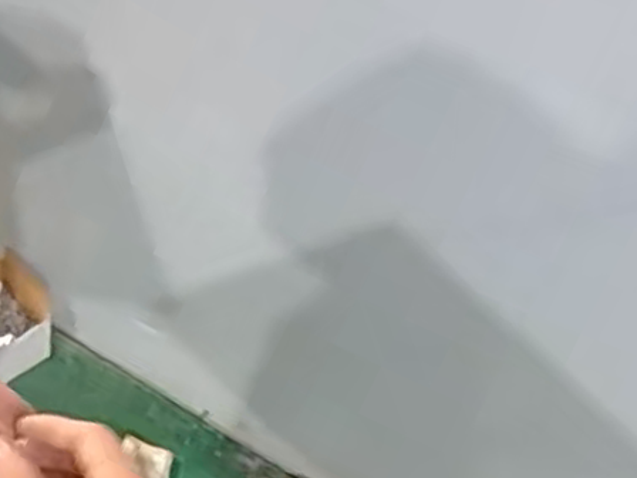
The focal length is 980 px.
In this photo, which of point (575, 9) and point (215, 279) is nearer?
point (575, 9)

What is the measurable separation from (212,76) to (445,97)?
0.227 meters

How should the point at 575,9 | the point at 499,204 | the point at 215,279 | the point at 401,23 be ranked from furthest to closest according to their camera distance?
1. the point at 215,279
2. the point at 499,204
3. the point at 401,23
4. the point at 575,9

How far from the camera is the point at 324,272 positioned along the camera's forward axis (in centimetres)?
109.8

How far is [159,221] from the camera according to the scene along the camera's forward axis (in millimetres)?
1183

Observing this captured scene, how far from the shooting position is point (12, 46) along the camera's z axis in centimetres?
107.0

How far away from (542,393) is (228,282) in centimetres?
38.4

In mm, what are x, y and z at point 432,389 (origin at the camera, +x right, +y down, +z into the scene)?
(130, 175, 1162)

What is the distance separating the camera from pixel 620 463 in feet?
3.596

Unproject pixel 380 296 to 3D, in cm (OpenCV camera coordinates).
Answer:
(6.4, 6.3, 107.2)

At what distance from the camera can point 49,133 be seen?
115.8 centimetres

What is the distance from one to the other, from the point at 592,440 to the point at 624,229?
1.145 ft

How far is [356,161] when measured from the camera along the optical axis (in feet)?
2.984

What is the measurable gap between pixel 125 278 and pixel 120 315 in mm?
86

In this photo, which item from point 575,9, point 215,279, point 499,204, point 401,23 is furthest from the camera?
point 215,279

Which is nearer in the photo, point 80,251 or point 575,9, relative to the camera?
point 575,9

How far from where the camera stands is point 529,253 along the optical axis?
0.888 metres

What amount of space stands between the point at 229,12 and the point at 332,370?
0.538 m

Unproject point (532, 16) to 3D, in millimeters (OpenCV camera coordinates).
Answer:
(142, -150, 721)

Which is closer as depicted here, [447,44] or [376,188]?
[447,44]

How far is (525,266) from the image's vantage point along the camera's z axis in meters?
0.898

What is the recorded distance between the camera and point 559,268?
883 mm

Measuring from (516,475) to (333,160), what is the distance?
508 millimetres
